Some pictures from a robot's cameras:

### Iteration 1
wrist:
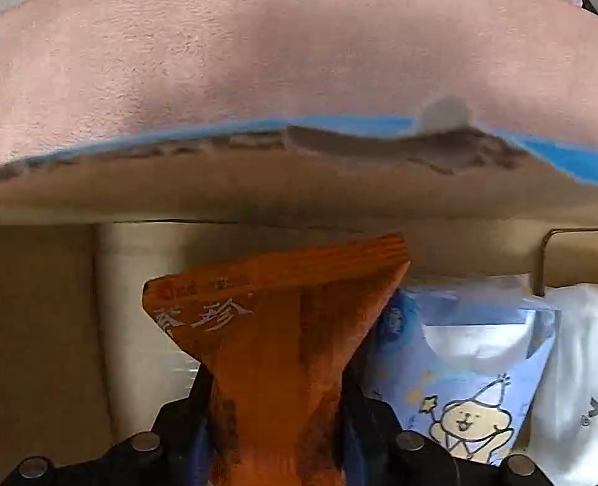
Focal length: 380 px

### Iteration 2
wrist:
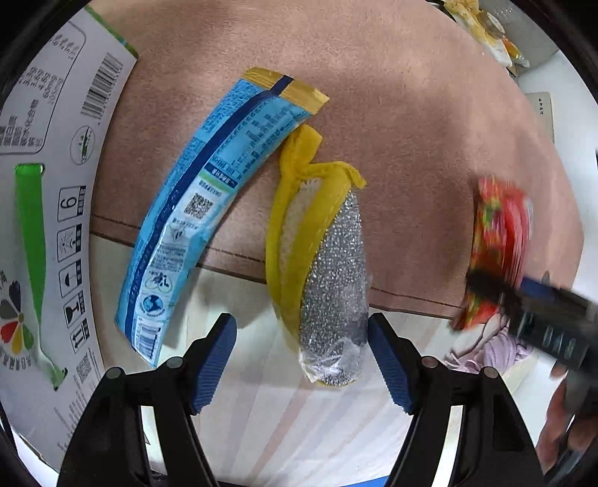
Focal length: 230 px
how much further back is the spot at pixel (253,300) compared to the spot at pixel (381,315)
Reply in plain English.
It's 1.1 inches farther away.
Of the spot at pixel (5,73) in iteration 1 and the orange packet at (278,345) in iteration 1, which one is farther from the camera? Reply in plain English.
It would be the spot at pixel (5,73) in iteration 1.
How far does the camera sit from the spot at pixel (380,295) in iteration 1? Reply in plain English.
The spot at pixel (380,295) in iteration 1 sits about 3.9 inches away.
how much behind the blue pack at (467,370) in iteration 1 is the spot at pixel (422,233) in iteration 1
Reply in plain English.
by 1.0 inches
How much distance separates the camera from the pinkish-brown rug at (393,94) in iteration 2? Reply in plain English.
It's roughly 4.1 inches from the lens.
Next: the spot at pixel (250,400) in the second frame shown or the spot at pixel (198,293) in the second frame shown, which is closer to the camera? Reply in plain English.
That would be the spot at pixel (198,293) in the second frame shown.
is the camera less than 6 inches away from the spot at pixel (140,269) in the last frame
yes
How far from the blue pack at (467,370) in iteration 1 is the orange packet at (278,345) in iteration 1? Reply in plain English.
I'd say 2.9 inches.
